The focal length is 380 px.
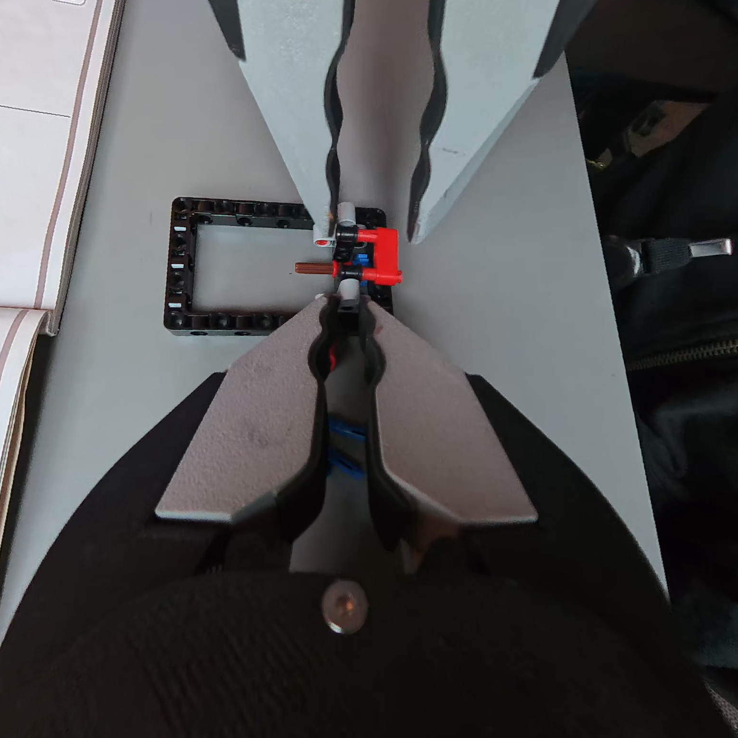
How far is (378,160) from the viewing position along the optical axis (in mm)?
182

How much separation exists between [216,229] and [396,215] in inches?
3.25

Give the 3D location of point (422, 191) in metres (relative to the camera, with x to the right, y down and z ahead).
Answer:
(0.017, -0.057, 0.118)

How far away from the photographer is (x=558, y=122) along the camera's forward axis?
0.22 m

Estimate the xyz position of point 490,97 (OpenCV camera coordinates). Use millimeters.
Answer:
(30, -69, 93)

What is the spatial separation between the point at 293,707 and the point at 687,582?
8.12 inches

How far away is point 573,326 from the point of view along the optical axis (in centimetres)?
19.0

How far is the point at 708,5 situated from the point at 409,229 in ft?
3.38

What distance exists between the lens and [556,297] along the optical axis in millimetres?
191

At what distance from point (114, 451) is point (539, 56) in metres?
0.17

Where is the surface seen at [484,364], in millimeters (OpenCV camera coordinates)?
(50, -3, 174)

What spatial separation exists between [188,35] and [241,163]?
7.7cm

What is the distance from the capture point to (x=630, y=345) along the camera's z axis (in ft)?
0.76

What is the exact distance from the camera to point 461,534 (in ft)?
0.22

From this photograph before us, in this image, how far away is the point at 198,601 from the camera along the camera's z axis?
0.05 metres

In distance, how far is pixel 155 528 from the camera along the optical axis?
0.208ft

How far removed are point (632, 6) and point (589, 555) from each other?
460 millimetres

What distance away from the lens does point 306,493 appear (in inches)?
2.85
